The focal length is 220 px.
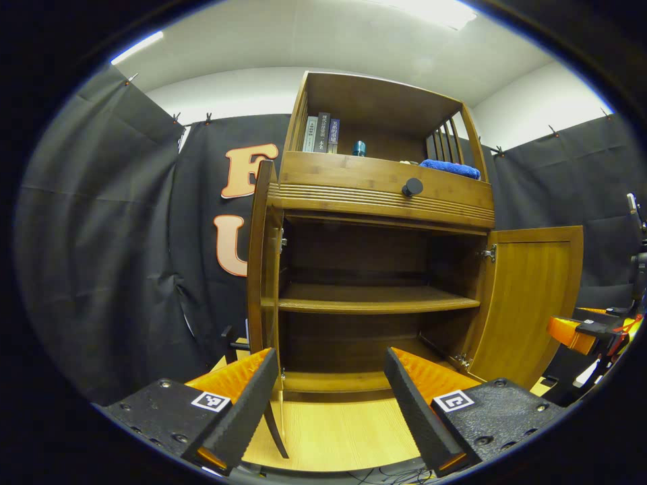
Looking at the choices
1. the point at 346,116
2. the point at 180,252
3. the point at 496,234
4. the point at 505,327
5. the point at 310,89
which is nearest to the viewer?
the point at 505,327

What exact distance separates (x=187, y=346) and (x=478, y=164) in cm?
148.7

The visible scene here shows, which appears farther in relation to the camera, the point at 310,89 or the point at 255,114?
the point at 255,114

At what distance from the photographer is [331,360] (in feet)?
2.113

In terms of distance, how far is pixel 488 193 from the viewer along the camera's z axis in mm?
446

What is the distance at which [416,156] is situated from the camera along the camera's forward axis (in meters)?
0.829

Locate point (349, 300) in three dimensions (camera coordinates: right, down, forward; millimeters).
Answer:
(61, 158, 492)

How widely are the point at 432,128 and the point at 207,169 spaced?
1.088 m

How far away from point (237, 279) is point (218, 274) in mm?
108

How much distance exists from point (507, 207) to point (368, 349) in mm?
1201

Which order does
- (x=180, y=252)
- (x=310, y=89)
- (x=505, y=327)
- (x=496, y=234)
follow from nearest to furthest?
(x=505, y=327) → (x=496, y=234) → (x=310, y=89) → (x=180, y=252)

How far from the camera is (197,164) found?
3.037ft

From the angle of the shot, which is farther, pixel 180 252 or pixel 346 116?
pixel 180 252

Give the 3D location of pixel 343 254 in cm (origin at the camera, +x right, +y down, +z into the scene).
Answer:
(7.1, 4.8, 76.5)

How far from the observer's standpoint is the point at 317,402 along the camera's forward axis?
1.508 ft

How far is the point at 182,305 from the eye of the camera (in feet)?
2.829

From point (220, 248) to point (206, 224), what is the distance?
0.151 metres

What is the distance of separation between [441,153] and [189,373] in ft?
5.554

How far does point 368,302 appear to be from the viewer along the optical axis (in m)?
0.480

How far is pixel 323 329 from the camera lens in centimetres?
78.4

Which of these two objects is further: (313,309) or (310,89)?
(310,89)

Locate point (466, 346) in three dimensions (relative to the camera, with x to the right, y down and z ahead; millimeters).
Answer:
(421, 351, 463)

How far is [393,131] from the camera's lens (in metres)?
0.808
